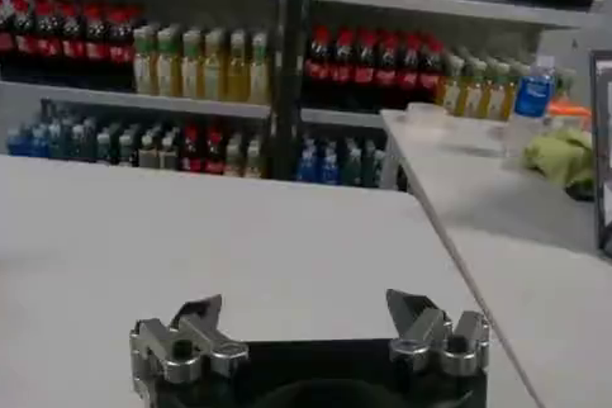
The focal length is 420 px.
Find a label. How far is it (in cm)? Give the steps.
Pixel: (535, 93)
Endpoints: (519, 93), (548, 102)
Span in the image = √((548 - 519)² + (102 - 93)²) = 30 px
Actual span ≈ 5.6 cm
Distance = focal length × actual span / span in the image = 420 × 5.6 / 30 = 78.4 cm
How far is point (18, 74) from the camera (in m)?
1.308
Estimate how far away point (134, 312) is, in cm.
36.5
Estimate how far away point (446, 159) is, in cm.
84.3
